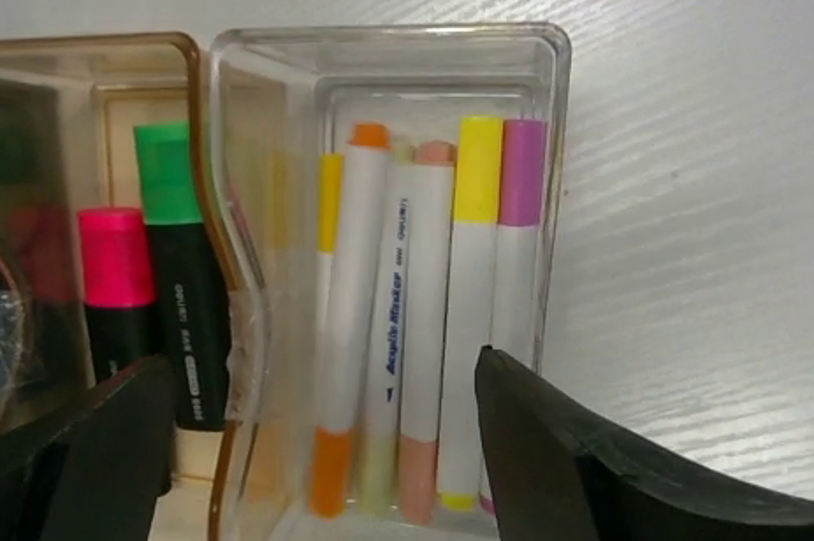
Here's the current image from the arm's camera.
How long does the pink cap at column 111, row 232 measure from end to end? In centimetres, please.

3.3

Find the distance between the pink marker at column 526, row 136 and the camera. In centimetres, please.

19.5

